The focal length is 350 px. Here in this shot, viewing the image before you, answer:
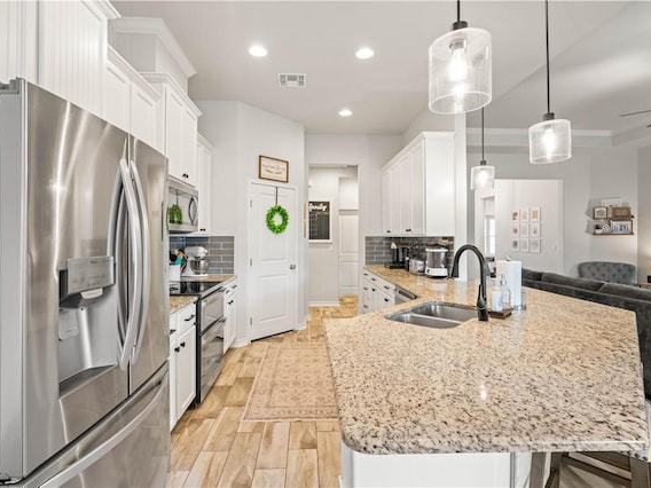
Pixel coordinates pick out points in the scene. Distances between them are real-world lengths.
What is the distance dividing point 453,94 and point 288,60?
7.15ft

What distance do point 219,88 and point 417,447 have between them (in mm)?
4086

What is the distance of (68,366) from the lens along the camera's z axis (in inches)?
42.3

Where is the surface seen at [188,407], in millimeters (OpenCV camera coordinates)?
(-1023, 1218, 2584)

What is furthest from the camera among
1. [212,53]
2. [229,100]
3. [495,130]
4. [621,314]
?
[495,130]

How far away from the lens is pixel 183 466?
77.4 inches

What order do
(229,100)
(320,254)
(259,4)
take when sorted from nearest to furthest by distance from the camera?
1. (259,4)
2. (229,100)
3. (320,254)

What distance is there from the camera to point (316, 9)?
8.25ft

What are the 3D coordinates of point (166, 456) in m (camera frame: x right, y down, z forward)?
(-0.77, 1.03, 1.68)

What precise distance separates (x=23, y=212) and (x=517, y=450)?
125 cm

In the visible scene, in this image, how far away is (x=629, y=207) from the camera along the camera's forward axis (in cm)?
628

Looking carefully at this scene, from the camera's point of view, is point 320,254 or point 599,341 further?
point 320,254

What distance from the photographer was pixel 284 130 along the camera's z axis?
15.8 ft

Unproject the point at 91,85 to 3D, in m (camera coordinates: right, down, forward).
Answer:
(-1.12, -0.76, 1.64)

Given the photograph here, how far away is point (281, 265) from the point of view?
473cm

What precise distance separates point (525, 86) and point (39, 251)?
485 cm

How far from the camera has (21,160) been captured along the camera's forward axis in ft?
2.89

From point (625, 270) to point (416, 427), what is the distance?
289 inches

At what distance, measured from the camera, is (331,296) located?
708 centimetres

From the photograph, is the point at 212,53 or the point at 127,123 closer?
the point at 127,123

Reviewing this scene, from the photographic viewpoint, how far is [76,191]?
1034mm

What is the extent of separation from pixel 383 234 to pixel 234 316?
2607mm

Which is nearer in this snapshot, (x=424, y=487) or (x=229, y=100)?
(x=424, y=487)
